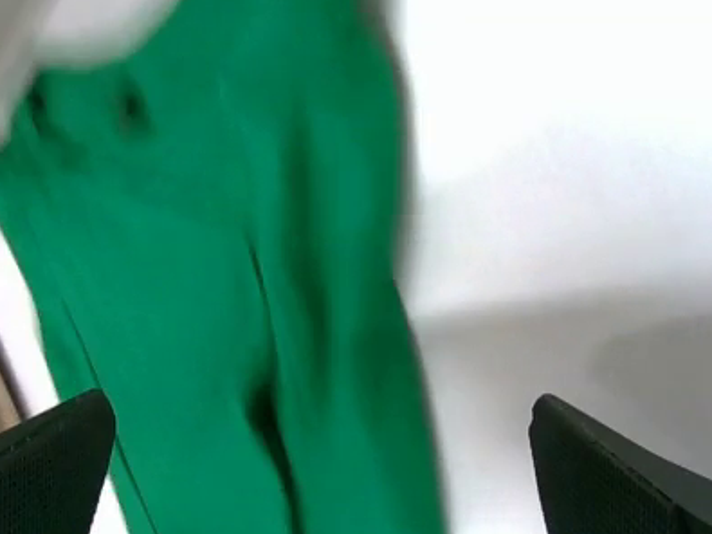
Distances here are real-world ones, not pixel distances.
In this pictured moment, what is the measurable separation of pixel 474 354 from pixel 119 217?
0.165 metres

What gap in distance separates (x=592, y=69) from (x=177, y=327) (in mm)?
187

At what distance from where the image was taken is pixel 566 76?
0.147 m

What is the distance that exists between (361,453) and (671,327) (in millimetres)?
108

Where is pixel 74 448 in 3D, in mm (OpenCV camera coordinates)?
(-51, 33, 126)

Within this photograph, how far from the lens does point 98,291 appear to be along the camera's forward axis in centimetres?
31.6

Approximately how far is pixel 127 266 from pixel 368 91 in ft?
0.500

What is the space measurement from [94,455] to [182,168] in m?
0.131

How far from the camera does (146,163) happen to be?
25.9 cm

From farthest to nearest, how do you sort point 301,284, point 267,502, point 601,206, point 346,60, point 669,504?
point 267,502
point 301,284
point 346,60
point 601,206
point 669,504

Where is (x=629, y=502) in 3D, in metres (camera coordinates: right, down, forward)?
(0.038, 0.033, 0.096)

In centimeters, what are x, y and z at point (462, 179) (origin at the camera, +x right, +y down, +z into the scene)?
(2.5, -2.1, 17.1)

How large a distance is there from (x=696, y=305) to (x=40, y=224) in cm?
29.4

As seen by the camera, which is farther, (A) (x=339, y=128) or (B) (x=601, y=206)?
(A) (x=339, y=128)

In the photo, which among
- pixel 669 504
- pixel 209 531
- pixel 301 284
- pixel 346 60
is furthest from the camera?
pixel 209 531

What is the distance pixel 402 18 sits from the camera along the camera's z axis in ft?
0.556

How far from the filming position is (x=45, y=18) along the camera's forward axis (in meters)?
0.281

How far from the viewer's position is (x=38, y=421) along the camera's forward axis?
12.1 cm

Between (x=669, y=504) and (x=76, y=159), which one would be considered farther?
(x=76, y=159)

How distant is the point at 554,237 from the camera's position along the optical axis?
15.9 cm

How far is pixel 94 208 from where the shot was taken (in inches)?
11.67

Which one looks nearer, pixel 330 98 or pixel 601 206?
pixel 601 206

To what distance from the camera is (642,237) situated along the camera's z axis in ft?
0.476
